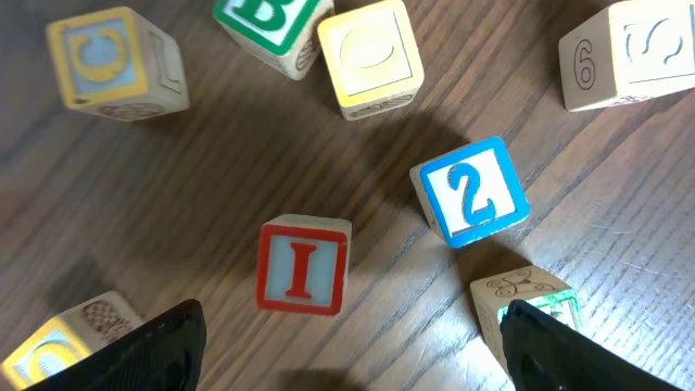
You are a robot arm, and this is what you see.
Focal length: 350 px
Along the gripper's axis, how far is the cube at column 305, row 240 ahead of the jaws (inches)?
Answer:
1.2 inches
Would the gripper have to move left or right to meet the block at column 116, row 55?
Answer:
Left
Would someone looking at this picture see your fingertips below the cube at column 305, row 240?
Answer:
Yes
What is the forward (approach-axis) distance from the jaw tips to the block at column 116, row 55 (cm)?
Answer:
5.7 centimeters
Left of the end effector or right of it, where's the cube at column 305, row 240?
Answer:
Left
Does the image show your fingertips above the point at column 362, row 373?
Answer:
Yes
